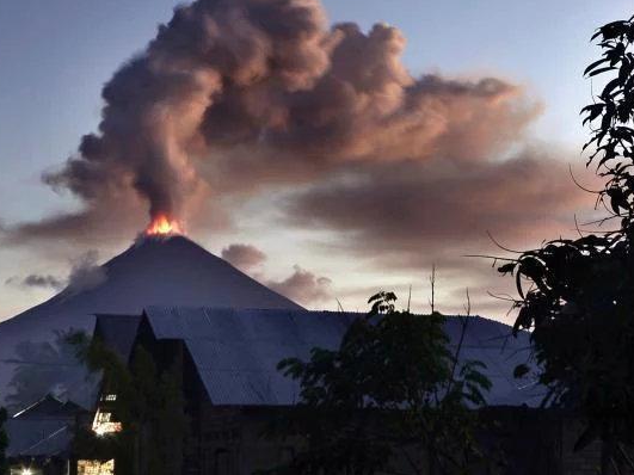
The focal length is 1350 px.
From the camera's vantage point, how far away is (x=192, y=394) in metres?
32.6

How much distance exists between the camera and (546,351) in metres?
11.8

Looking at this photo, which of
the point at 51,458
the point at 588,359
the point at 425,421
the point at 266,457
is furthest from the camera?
the point at 51,458

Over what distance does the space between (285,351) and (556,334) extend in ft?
69.1

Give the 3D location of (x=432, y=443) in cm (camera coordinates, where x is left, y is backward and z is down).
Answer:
(-167, -1942, 297)

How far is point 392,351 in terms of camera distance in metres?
21.1

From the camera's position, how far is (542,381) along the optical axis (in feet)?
40.0

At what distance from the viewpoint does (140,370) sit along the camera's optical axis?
3193 centimetres

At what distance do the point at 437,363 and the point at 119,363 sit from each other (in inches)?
499

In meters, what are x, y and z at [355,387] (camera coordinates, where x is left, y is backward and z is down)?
(-0.61, -21.44, 2.38)

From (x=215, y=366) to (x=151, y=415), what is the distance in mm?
1946

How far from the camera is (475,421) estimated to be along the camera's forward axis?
804 inches

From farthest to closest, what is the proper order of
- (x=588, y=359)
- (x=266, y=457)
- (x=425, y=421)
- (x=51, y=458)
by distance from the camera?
(x=51, y=458) > (x=266, y=457) > (x=425, y=421) > (x=588, y=359)

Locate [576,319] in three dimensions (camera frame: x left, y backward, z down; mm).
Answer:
(-2211, -11511, 698)

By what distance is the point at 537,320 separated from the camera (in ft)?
39.4

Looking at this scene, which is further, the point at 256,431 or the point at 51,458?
the point at 51,458

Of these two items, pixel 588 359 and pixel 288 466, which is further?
pixel 288 466

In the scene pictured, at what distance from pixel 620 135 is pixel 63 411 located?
69084mm

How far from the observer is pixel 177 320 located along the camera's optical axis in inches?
1307

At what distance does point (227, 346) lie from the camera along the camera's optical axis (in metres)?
32.2

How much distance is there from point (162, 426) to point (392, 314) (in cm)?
1149

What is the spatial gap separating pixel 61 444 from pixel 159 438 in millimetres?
25163

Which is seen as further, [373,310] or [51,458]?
[51,458]
